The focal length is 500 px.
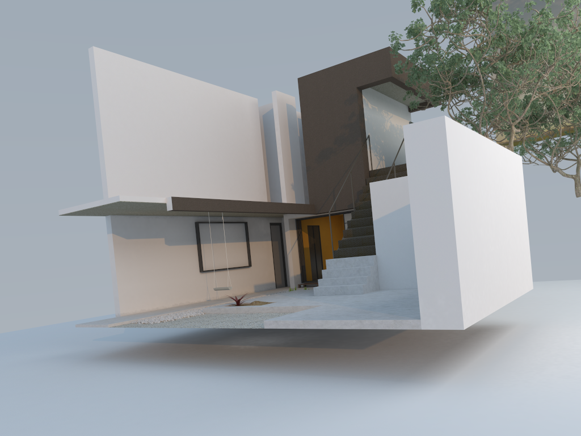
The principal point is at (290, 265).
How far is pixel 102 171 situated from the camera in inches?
425

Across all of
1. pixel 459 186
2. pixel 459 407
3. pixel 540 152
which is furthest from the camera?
pixel 540 152

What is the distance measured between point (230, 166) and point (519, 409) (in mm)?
10872

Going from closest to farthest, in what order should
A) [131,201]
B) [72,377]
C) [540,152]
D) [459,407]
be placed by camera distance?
[459,407] < [72,377] < [131,201] < [540,152]

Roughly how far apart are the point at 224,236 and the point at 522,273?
7790 millimetres

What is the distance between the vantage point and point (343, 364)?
7.23 m

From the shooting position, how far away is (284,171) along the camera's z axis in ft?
48.2

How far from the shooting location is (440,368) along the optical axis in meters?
6.47

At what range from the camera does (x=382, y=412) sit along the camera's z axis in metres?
4.97

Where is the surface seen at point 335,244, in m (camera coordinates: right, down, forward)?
(1.51, -0.70, 16.82)

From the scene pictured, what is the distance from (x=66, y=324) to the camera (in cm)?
1774

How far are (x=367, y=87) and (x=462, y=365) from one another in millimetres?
8659

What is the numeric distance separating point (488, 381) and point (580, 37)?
950 cm

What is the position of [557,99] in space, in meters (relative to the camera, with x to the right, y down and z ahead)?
(7.65, -4.75, 14.35)

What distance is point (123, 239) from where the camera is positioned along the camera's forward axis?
11.0 meters

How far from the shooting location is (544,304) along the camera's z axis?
37.4ft

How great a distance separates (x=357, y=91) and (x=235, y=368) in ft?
27.3

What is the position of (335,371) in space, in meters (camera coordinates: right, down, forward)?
(0.61, 1.46, 6.87)

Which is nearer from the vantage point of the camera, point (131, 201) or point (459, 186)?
point (459, 186)

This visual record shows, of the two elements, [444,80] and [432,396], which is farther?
[444,80]

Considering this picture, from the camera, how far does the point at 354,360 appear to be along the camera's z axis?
24.3ft

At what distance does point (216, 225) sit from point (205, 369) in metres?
6.18

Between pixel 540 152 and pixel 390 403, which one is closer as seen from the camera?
pixel 390 403
